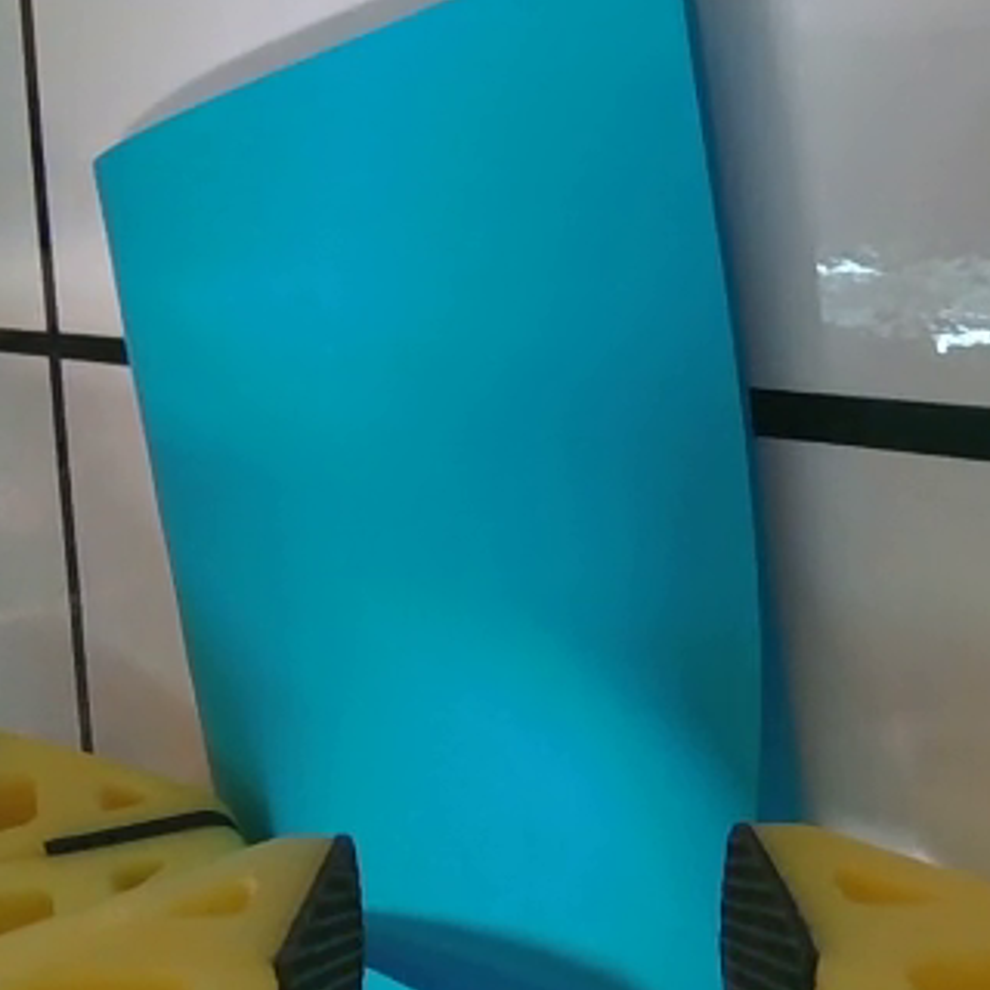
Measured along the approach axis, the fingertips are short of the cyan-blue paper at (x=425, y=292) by 0.048 meters.
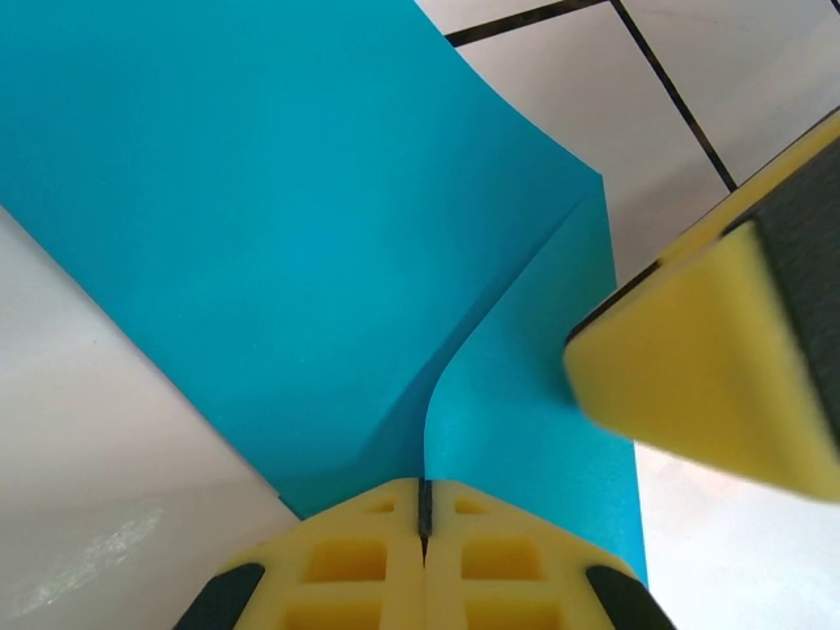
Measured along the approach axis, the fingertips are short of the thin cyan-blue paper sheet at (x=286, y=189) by 0.035 meters.
